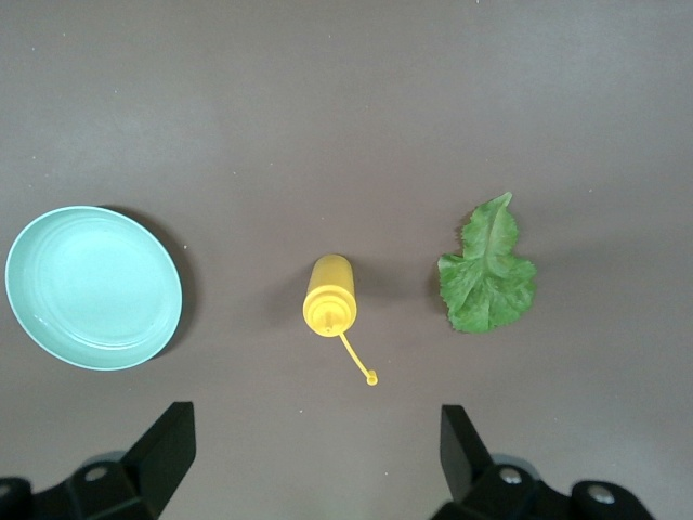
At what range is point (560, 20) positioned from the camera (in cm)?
43.8

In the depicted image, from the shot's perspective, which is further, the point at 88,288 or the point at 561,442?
the point at 561,442

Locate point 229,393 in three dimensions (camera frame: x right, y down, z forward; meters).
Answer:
(-0.156, 0.171, 0.541)

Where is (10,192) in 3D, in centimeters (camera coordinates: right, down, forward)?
(-38.7, -7.9, 47.4)

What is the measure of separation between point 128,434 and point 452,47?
2.041 ft

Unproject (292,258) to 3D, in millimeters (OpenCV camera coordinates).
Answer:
(-67, -4, 498)

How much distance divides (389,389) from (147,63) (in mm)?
472

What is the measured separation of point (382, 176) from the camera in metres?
0.475

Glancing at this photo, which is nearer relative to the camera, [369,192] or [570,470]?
[369,192]

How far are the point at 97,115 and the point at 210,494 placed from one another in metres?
0.508

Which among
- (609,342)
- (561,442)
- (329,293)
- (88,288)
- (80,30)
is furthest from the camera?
(561,442)

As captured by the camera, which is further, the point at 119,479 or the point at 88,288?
the point at 88,288

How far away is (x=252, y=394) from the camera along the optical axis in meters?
0.542

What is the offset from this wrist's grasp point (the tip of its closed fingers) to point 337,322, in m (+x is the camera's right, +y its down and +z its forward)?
(0.001, -0.008, 0.191)

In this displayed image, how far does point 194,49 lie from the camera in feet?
1.443

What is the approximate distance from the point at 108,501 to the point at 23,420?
60.6cm

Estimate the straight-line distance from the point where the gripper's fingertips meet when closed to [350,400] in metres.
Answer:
0.401

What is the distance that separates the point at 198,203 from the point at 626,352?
0.564 m

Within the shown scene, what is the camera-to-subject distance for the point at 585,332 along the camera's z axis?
1.729ft

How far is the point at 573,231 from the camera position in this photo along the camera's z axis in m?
0.494

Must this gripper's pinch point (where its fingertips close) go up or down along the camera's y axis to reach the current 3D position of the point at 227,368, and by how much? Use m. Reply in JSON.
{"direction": "down", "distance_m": 0.077}

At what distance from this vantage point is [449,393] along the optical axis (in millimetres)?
546

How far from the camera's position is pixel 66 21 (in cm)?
43.2

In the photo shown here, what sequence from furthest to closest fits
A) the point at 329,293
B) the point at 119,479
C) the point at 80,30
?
the point at 80,30 > the point at 329,293 > the point at 119,479

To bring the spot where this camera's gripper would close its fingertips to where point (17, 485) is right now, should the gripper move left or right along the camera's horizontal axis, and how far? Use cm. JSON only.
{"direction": "left", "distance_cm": 7.9}

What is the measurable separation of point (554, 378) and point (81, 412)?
621 mm

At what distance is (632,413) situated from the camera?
1.828 feet
